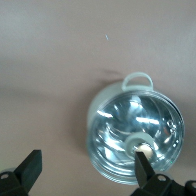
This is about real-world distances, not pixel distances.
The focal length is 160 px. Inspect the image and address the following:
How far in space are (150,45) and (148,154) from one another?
0.999 ft

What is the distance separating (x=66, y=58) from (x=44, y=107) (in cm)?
16.7

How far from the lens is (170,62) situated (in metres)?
0.473

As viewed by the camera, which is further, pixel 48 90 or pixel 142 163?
pixel 48 90

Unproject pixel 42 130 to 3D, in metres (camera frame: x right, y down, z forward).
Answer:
(-0.184, 0.108, 0.519)

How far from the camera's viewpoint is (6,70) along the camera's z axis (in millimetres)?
468

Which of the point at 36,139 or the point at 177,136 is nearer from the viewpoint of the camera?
the point at 177,136

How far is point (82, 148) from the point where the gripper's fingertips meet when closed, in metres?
0.393

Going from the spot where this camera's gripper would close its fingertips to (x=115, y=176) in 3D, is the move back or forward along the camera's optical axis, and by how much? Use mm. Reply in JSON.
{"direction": "forward", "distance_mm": 246}

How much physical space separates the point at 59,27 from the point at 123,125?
1.103 ft

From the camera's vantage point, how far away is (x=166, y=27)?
1.471ft

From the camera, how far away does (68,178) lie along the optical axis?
1.869 ft

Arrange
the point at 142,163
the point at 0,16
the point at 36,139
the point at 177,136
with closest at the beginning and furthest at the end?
1. the point at 142,163
2. the point at 177,136
3. the point at 0,16
4. the point at 36,139

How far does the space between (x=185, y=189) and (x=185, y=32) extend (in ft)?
1.557

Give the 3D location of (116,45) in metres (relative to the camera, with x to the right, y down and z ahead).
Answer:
(0.053, -0.152, 0.457)

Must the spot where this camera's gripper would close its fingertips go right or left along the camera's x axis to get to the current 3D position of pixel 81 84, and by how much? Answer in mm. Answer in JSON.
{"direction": "left", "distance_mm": 39}

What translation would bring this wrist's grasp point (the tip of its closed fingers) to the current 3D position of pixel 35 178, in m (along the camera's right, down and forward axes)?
(-0.044, 0.005, -0.029)

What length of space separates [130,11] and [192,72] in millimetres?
260

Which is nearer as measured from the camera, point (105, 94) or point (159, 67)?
point (105, 94)

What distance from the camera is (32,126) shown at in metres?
0.515

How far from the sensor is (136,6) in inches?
17.04

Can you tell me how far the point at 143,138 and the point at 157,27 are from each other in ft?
1.034

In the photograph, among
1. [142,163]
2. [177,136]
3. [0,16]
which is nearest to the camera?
[142,163]

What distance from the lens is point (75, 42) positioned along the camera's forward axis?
45.3 centimetres

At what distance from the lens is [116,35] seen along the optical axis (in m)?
0.450

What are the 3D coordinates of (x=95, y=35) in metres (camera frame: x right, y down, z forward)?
(-0.006, -0.176, 0.449)

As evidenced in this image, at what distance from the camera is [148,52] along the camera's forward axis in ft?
1.523
